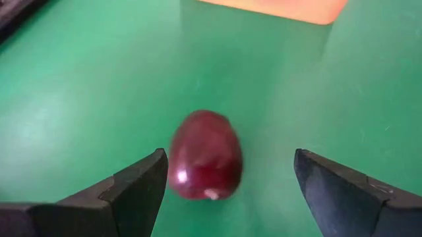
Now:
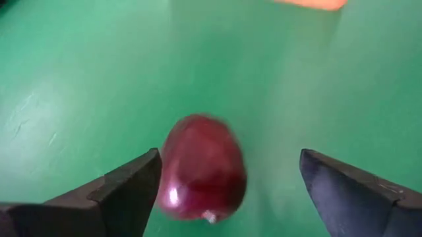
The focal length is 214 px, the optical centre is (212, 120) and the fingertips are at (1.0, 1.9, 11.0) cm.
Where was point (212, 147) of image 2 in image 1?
[215, 137]
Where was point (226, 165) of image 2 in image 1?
[226, 151]
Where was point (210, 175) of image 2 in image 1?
[212, 159]
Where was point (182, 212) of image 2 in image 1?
[188, 188]
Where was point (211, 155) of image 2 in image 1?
[213, 143]
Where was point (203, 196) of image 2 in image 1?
[206, 176]
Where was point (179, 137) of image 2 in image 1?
[186, 129]
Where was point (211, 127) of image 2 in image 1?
[215, 120]
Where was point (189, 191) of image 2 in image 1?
[194, 171]
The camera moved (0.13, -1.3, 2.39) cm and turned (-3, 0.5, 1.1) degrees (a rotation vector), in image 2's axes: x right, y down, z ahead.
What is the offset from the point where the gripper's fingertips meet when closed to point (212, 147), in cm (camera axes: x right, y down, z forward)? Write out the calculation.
Same point in image 1: (215, 137)
Lens distortion: small
Corrected for the turn = (215, 137) rotated by (3, -0.5, -1.1) degrees = (213, 126)
Parallax in y = 126 - 147 = -21 px
Pixels from centre = 126 - 120 = 6 px
Depth = (focal length * move down - pixels from centre * move ahead) / parallax = (214 * (-1.3) - 6 * 2.39) / (-21) = (-278.2 - 14.34) / (-21) = -292.54 / (-21) = 13.9 cm
Right of the camera = (x - centre x) * depth / focal length = (212 - 212) * 13.9 / 214 = 0.0 cm
Down from the camera = (y - centre y) * depth / focal length = (147 - 120) * 13.9 / 214 = 1.8 cm
Offset = (right, down, depth) - fingertips = (0.0, 1.8, 13.9) - (1.0, 1.9, 11.0) = (-1.0, -0.1, 2.9) cm
Would the fingertips close on that exact spot? no
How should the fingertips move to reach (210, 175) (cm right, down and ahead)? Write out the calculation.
Same point in image 1: (212, 159)
Lens distortion: small
Corrected for the turn = (212, 159) rotated by (3, -0.5, -1.1) degrees = (211, 148)
Parallax in y = 148 - 175 = -27 px
Pixels from centre = 148 - 120 = 28 px
Depth = (focal length * move down - pixels from centre * move ahead) / parallax = (214 * (-1.3) - 28 * 2.39) / (-27) = (-278.2 - 66.92) / (-27) = -345.12 / (-27) = 12.8 cm
Right of the camera = (x - centre x) * depth / focal length = (210 - 212) * 12.8 / 214 = -0.1 cm
Down from the camera = (y - centre y) * depth / focal length = (175 - 120) * 12.8 / 214 = 3.3 cm
Offset = (right, down, depth) - fingertips = (-0.1, 3.3, 12.8) - (1.0, 1.9, 11.0) = (-1.1, 1.4, 1.8) cm
Would the fingertips close on that exact spot? no
